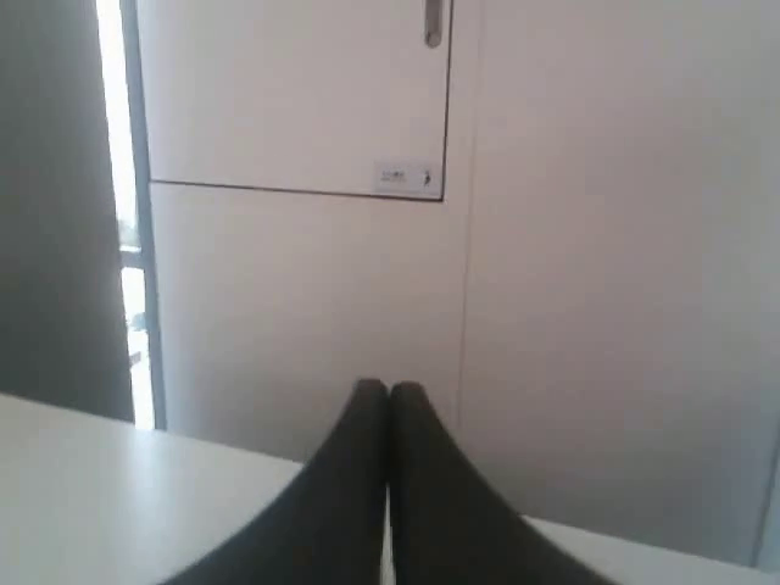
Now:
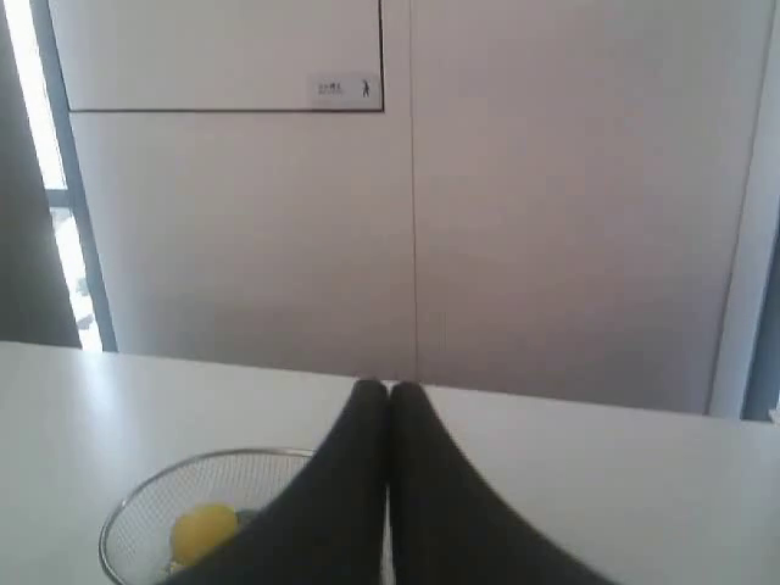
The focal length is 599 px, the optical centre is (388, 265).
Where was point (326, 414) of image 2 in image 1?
hidden
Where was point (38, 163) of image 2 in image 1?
[117, 228]
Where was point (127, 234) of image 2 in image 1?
[191, 296]
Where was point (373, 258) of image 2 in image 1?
[423, 339]
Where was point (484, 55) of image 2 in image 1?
[543, 156]
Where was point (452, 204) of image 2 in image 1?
[505, 293]
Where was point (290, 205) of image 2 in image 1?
[346, 281]
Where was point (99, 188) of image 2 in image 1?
[170, 252]
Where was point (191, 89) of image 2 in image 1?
[263, 169]
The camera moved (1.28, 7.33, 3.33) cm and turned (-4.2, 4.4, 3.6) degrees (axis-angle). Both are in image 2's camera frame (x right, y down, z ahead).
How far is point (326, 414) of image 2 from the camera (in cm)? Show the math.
Same point in image 1: hidden, so can't triangulate
Depth: about 84.1 cm
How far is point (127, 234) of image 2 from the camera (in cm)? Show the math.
Same point in image 1: (191, 296)
Lens distortion: small
With the camera's turn undone = (191, 296) rotated by (4.2, -4.4, -3.6) degrees = (140, 266)
Shift in y = 266 - 234 = 32 px
Pixels from centre = 266 - 265 = 1 px
Depth = (focal length * move down - pixels from centre * move ahead) / shift = (599 * 7.33 - 1 * 3.33) / 32 = (4390.67 - 3.33) / 32 = 4387.34 / 32 = 137.1 cm
